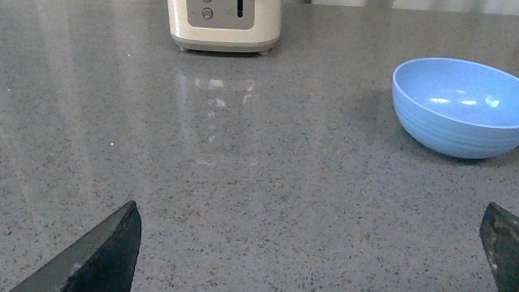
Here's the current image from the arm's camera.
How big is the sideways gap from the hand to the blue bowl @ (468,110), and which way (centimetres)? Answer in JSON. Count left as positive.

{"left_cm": -19.8}

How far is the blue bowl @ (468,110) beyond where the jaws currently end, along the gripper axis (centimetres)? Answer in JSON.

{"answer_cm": 29.7}

